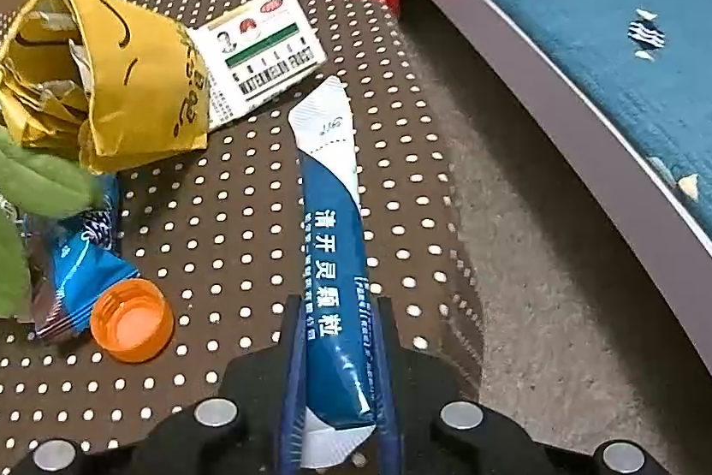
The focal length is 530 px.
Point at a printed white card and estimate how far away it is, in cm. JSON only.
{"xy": [264, 57], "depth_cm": 24.9}
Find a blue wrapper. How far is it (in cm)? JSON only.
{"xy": [80, 271], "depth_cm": 17.7}
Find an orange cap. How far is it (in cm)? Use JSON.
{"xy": [133, 320], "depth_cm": 17.6}
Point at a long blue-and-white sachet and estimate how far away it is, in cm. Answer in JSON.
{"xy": [333, 254], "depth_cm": 11.9}
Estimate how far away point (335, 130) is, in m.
0.143
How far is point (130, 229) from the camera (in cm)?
21.8
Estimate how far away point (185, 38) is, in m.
0.214
